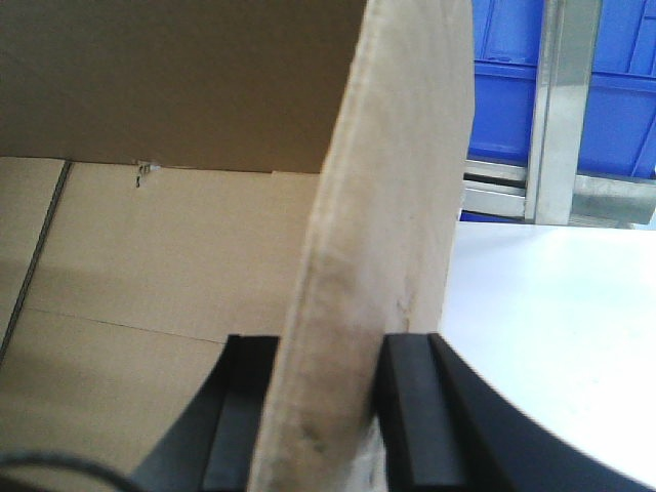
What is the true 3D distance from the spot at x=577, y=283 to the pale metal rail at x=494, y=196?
18.6 centimeters

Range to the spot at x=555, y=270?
69.2 centimeters

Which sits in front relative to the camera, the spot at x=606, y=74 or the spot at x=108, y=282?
The spot at x=108, y=282

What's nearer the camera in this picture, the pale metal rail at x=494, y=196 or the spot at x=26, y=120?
The spot at x=26, y=120

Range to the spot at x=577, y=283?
66.7 centimeters

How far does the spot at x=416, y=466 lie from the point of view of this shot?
7.4 centimeters

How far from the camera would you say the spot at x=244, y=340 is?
10.4 centimeters

